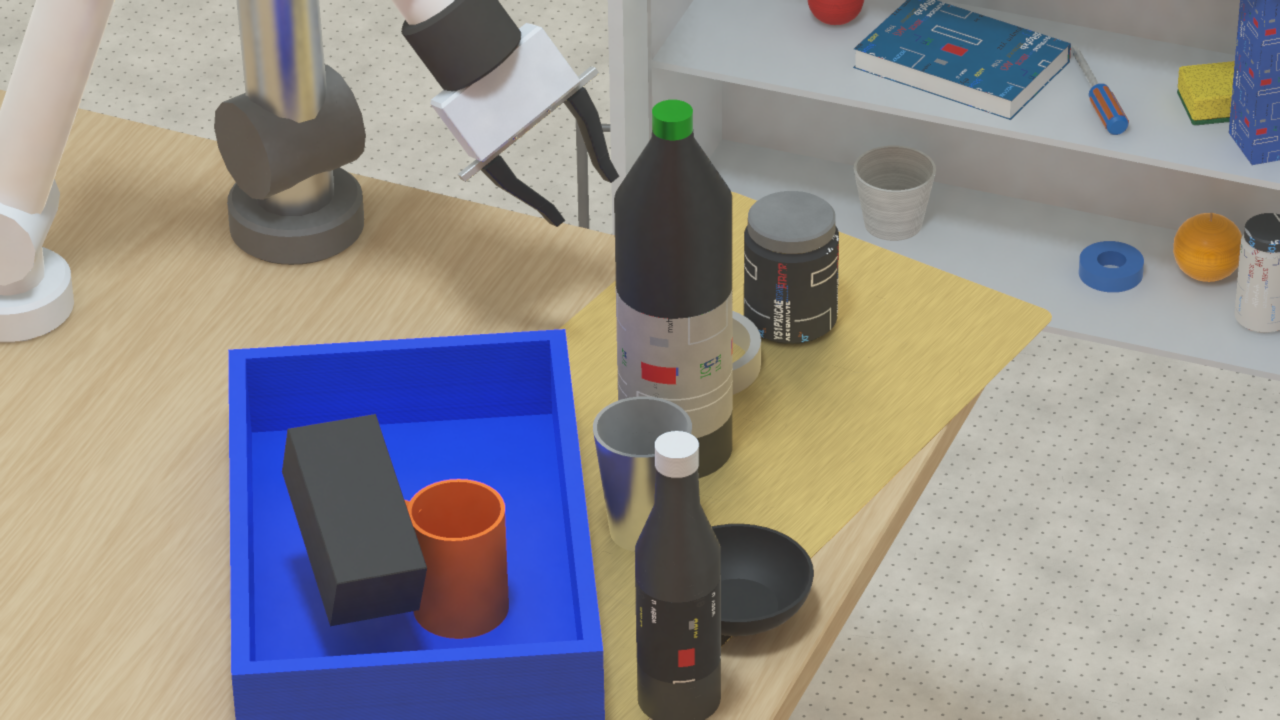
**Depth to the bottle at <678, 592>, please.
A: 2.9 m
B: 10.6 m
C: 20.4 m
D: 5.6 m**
A: 2.9 m

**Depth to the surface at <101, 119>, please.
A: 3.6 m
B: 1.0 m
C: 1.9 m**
A: 3.6 m

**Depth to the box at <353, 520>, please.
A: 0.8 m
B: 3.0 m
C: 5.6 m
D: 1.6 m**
B: 3.0 m

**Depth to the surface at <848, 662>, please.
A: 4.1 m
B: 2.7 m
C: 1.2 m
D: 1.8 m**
A: 4.1 m

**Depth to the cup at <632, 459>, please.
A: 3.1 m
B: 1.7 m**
A: 3.1 m

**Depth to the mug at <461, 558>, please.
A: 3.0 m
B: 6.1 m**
A: 3.0 m

